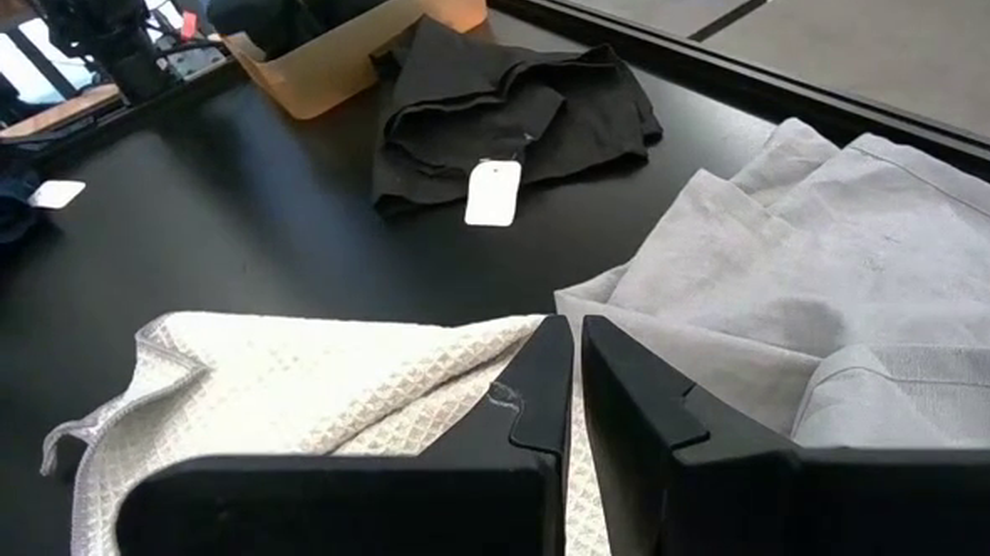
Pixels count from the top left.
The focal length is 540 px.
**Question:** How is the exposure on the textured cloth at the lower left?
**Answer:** Very bright, partly washed out

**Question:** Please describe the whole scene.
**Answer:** A dark gripper is held over a black tabletop with several pieces of fabric on it. There is a white textured cloth on the left, a grey one on the right and a black one with a white tag further back. An open cardboard-coloured box with dark contents sits near the top of the view.

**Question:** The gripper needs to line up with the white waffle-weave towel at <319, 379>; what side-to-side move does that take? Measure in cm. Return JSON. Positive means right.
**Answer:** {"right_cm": -13.0}

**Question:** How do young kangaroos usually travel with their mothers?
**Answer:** They ride in their mother's pouch.

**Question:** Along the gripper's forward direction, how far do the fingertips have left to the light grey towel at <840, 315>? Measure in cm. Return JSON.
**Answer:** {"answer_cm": 11.6}

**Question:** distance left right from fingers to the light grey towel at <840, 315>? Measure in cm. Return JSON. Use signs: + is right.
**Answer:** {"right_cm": 12.4}

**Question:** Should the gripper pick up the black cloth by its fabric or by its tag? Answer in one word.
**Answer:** Fabric

